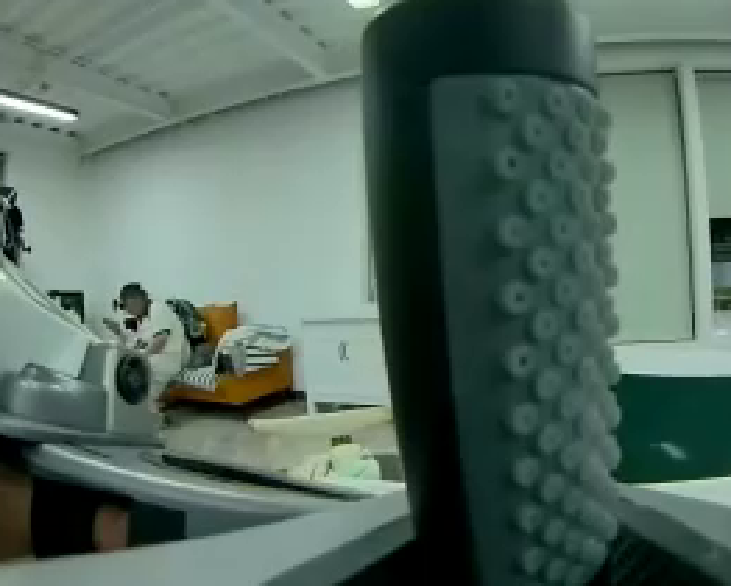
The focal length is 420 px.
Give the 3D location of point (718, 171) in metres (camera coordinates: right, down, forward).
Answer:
(2.530, -0.921, 2.275)

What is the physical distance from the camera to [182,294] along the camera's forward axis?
14.549 ft

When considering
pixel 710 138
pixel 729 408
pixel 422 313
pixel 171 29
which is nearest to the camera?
pixel 422 313

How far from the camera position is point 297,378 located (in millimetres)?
3796

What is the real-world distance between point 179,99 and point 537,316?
490.6cm

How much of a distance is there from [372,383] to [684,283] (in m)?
2.382

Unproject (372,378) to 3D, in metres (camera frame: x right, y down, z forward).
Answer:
(0.034, 0.577, 2.939)

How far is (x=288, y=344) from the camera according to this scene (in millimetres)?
3720

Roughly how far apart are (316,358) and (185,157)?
2650 mm

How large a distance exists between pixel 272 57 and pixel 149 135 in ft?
6.706

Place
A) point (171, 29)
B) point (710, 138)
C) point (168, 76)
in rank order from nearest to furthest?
point (710, 138) → point (171, 29) → point (168, 76)

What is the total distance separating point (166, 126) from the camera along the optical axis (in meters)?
4.519

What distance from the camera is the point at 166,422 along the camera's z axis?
3413 mm

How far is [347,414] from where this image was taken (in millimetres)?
1016

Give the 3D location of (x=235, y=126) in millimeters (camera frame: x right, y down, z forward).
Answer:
(-1302, -1538, 4074)

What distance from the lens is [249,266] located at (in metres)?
4.038

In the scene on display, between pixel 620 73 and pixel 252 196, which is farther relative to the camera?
pixel 252 196

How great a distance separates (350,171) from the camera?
3562 millimetres

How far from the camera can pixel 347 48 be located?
325.8cm

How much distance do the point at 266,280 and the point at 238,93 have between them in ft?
5.554

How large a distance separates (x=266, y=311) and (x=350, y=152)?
1.572 metres

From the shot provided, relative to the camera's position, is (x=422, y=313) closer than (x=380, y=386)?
Yes
